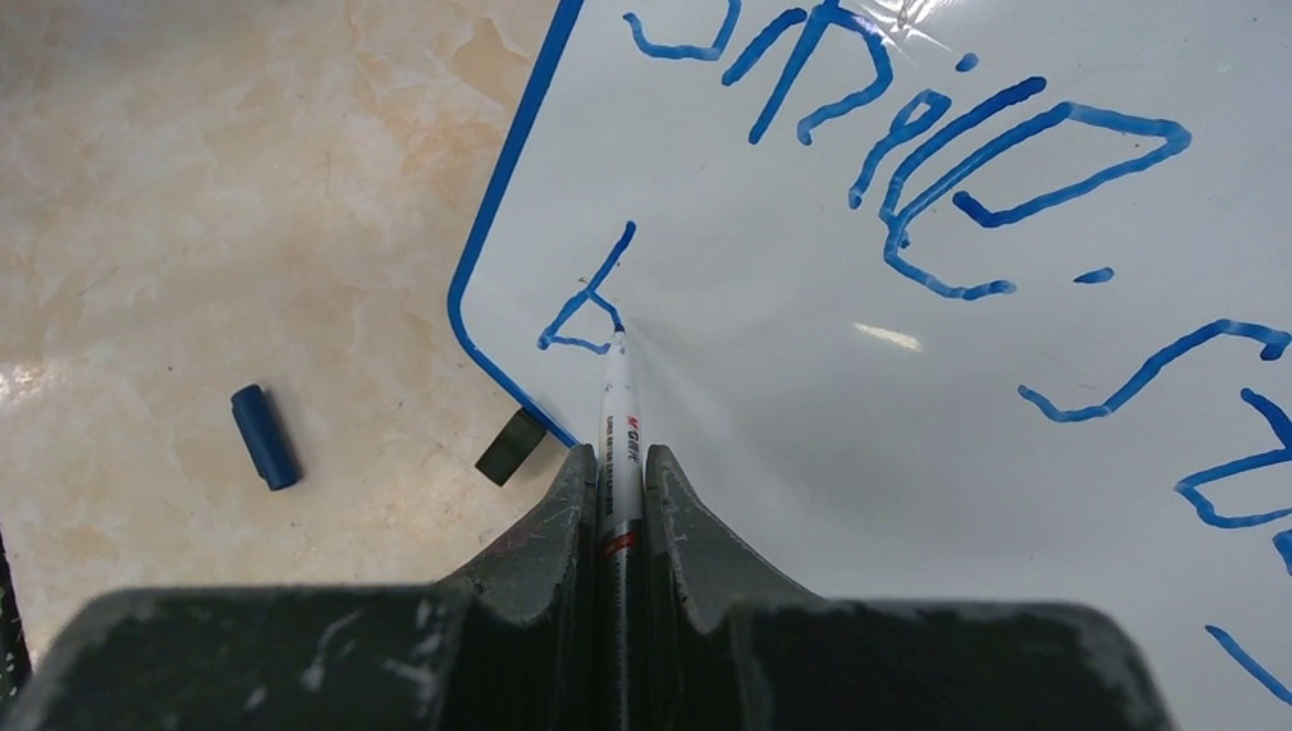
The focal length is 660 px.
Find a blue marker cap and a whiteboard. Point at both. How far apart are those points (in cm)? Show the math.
Blue marker cap: at (253, 410), depth: about 25.5 cm
Whiteboard: at (917, 212), depth: about 14.8 cm
Offset across the image: about 22.1 cm
Depth offset = 25.5 - 14.8 = 10.7 cm
Total distance = sqrt(offset across the image^2 + depth offset^2) = sqrt(22.1^2 + 10.7^2) = 24.6 cm
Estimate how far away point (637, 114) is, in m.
0.17
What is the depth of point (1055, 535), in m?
0.17
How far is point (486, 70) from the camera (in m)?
0.29
